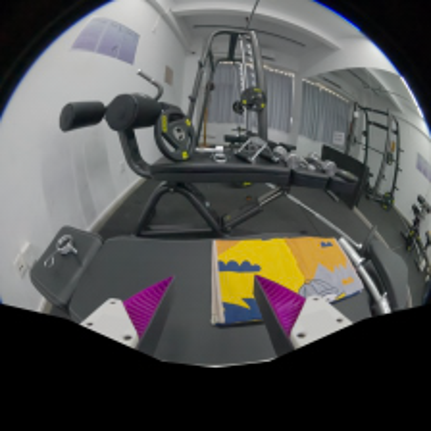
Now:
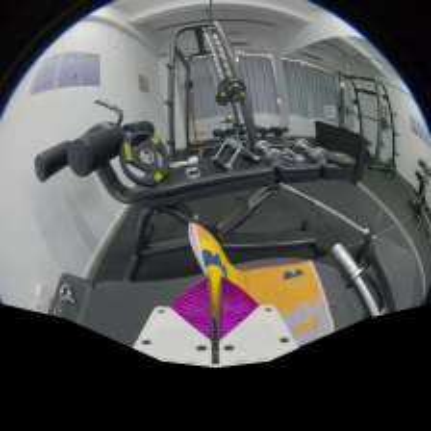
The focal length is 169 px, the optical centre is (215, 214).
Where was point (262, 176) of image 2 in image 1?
[279, 174]
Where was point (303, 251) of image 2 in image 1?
hidden
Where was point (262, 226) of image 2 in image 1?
[262, 229]
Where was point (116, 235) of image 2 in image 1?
[115, 214]
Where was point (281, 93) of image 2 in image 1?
[295, 113]
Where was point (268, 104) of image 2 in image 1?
[280, 122]
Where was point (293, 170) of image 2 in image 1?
[306, 175]
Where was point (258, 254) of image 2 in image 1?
hidden
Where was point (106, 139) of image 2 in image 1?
[150, 105]
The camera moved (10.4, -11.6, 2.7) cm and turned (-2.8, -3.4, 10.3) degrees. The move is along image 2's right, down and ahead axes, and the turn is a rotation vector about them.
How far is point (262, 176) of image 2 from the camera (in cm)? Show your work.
Match in image 1: (279, 174)
Lens distortion: too large to triangulate
Estimated depth ≈ 66.6 cm
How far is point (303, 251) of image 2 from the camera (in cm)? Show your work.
Match in image 1: hidden, so can't triangulate
Estimated depth ≈ 100.4 cm
